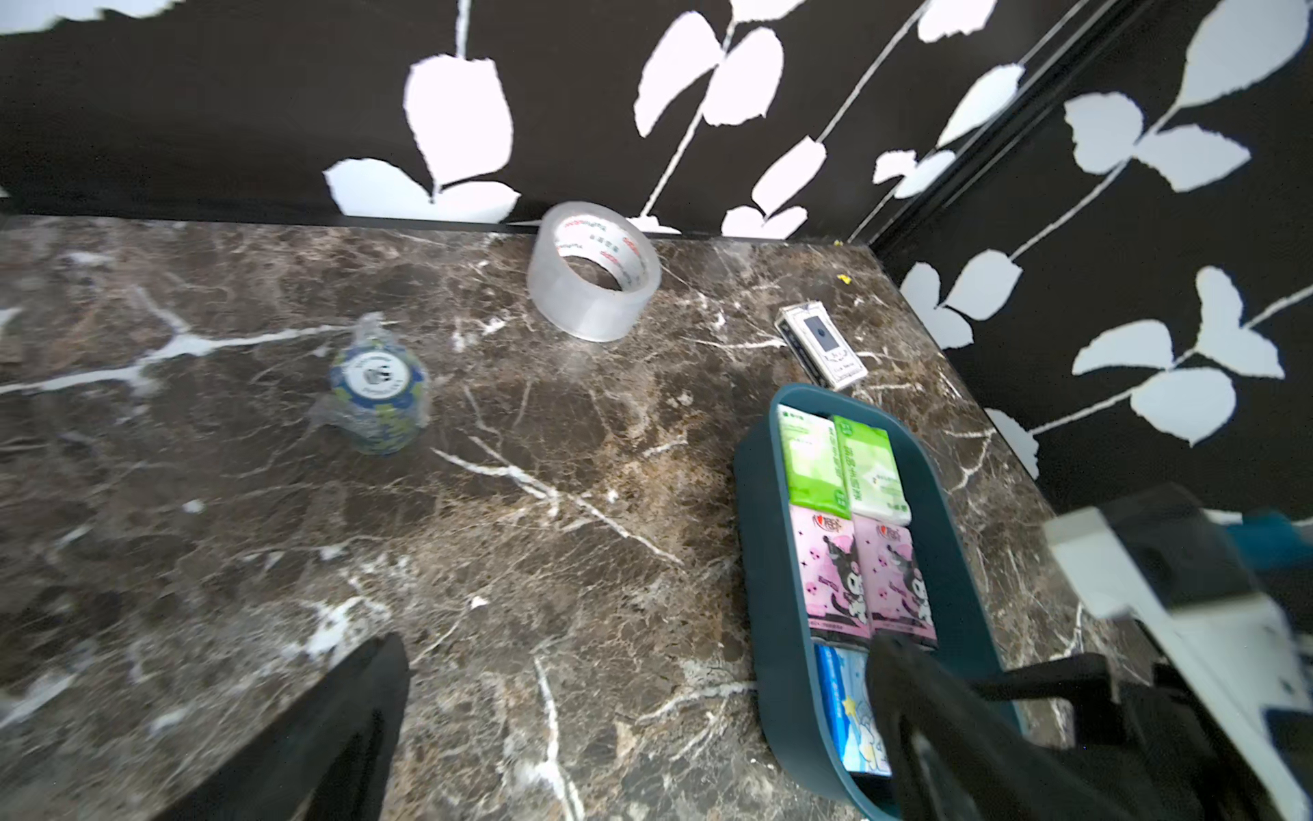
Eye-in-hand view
> Determine the distance from the blue-and-white pack at <850, 716> to the translucent grey tape roll at <585, 229>. I need it in inches. Reply in plain English.
Roughly 14.0 in.
> Width of the translucent grey tape roll please. I need it in inches. Reply in plain English.
Maybe 3.6 in.
> What's the range from the camera to the translucent grey tape roll in inches? Reply in plain English.
Somewhere near 15.1 in.
> Estimate the camera's range to the blue-and-white pack. I need it in inches. Reply in plain English.
Its depth is about 9.4 in.
